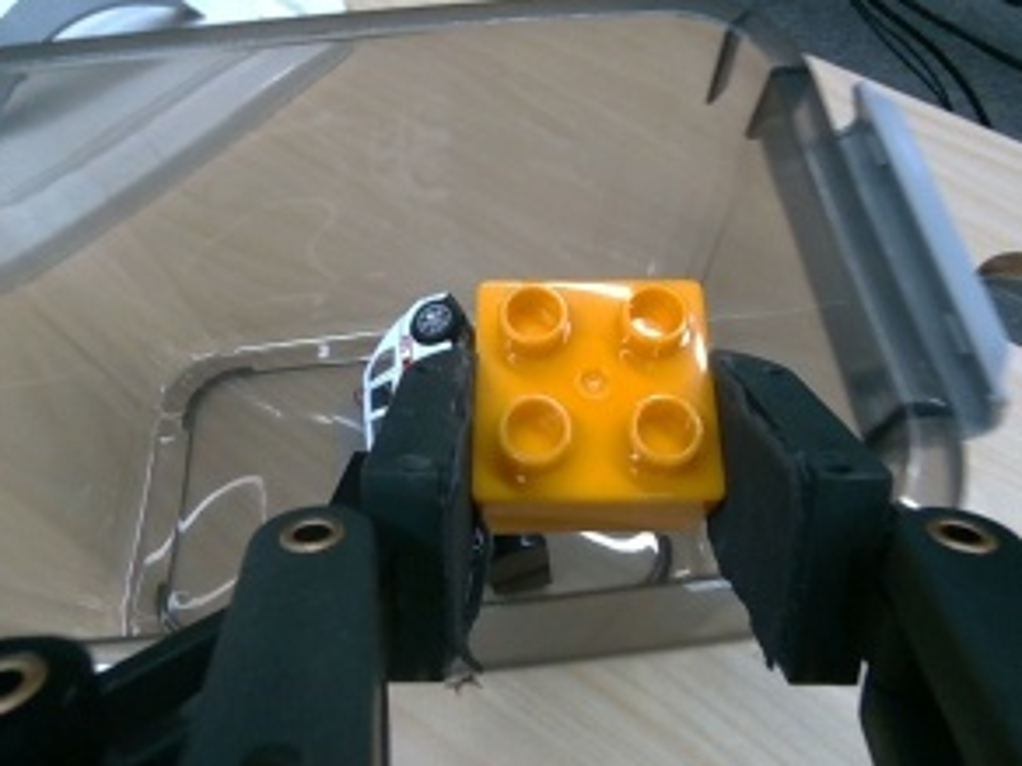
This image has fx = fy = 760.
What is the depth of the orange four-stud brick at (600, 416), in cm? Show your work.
Real span ~ 3.4 cm
Opposite edges: (600, 281), (600, 529)
Apparent span = 529 - 281 = 248 px
Depth = focal length * real span / apparent span = 760 * 3.4 / 248 = 10.4 cm
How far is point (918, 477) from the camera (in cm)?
13.2
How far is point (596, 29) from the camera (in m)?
0.201
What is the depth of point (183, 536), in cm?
26.4
